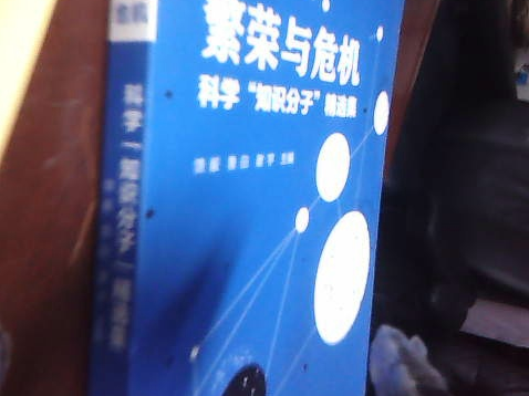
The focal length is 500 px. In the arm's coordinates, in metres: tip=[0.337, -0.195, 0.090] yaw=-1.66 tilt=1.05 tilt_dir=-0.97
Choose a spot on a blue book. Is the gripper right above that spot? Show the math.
Blue book: at (251, 165)
Spot straight below the gripper: (51, 306)
Gap right in the image ≈ 0.051 m
Gap up in the image ≈ 0.036 m
Image right, in the arm's axes = (cos(yaw), sin(yaw)) = (cos(-1.66), sin(-1.66)) = (-0.089, -0.996)
Image up, in the arm's axes = (-sin(yaw), cos(yaw)) = (0.996, -0.089)
Move = gap right × image right + gap up × image up = 0.051 × (-0.089, -0.996) + 0.036 × (0.996, -0.089) = (0.031, -0.054) m
New position = tip + move = (0.337, -0.195) + (0.031, -0.054) = (0.368, -0.249) m
Distance to move = √(0.031² + (-0.054)²) = 0.062 m
Lined up (within 0.02 m)? 0.062 ≥ 0.02, so no
